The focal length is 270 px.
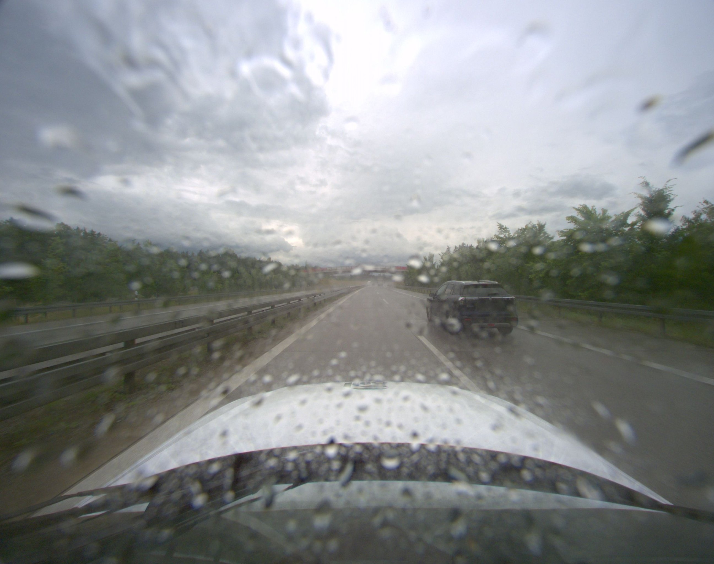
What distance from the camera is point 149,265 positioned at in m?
23.3

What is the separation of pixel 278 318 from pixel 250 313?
393 cm

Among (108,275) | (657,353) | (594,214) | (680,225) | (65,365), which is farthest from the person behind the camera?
(108,275)

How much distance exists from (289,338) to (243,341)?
1260 mm

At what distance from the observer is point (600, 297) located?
43.2 ft

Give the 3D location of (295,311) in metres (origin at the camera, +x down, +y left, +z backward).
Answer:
(1.73, 3.81, -15.25)

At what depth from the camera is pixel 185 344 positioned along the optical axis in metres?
4.89

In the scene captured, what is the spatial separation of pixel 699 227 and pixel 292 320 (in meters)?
15.3

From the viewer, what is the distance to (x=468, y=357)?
5.61 metres

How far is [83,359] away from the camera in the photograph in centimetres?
357

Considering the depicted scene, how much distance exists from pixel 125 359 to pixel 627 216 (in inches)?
730

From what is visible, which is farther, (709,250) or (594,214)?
(594,214)

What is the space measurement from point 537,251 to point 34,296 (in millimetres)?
32076

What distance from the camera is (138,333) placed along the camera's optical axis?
4.03 metres

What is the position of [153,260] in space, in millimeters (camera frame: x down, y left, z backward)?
(-1744, 18768, -24010)

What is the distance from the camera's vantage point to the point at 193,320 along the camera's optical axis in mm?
5202

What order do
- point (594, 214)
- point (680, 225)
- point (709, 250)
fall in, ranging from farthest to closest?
point (594, 214) > point (680, 225) > point (709, 250)

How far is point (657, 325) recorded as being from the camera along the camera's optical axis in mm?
8949

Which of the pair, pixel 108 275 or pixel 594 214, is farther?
pixel 108 275

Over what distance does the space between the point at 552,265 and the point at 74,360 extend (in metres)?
17.7

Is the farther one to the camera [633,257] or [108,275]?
[108,275]

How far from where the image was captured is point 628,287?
12025mm

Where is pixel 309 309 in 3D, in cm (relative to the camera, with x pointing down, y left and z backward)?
(168, 305, -1556)
